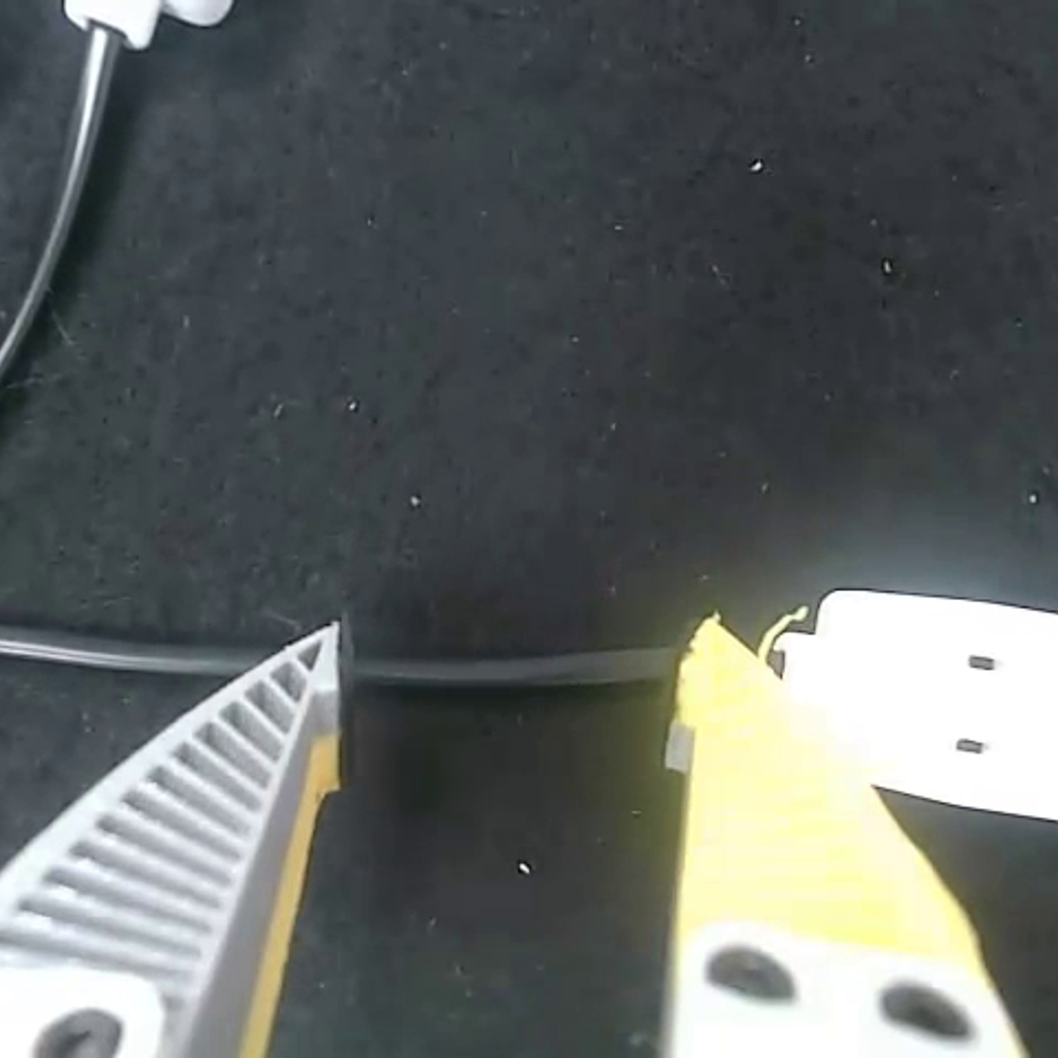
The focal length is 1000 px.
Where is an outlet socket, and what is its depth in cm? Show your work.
Pixel: (992, 706)
Edges: (951, 804), (981, 602)
Size in the image = √((981 − 951)² + (804 − 602)²) = 204 px
Actual size ≈ 2.9 cm
Depth = focal length × actual size / size in the image = 1000 × 2.9 / 204 = 14.2 cm
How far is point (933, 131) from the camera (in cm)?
17.4
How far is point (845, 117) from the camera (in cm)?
17.1
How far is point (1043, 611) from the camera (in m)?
0.17
